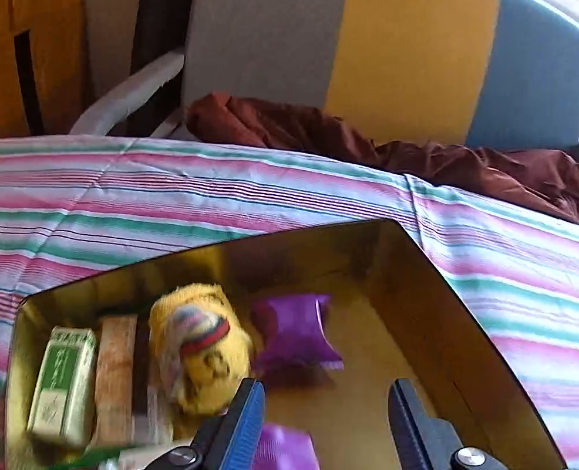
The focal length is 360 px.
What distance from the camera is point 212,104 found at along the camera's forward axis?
0.468m

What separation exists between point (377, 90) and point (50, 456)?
90.6 cm

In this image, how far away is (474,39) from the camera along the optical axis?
72.5 centimetres

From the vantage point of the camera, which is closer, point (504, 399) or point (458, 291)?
point (504, 399)

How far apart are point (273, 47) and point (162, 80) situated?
27.1 cm

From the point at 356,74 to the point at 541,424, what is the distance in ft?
2.747

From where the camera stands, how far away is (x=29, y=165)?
0.398 m

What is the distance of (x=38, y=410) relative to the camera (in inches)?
5.97

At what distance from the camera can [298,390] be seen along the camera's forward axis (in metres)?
0.211

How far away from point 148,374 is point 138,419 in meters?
0.028

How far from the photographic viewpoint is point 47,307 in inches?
7.80

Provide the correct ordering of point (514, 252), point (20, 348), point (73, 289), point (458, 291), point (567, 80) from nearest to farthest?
point (20, 348), point (73, 289), point (458, 291), point (514, 252), point (567, 80)

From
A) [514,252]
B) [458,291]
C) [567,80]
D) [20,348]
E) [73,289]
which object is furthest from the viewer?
[567,80]

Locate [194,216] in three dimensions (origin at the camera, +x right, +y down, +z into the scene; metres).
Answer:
(-0.088, -0.019, 0.327)

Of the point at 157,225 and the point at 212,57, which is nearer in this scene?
the point at 157,225

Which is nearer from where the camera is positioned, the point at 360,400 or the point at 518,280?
the point at 360,400

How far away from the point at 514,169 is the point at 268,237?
520mm

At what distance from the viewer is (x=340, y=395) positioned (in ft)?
0.686

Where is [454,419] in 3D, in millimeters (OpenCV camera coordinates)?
(107, 119, 195)

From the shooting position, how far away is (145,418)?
16.6 centimetres

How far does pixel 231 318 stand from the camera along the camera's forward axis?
209 millimetres

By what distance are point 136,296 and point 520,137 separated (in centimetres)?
99.7

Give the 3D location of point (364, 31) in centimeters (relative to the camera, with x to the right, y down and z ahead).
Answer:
(16.5, -49.8, 75.9)
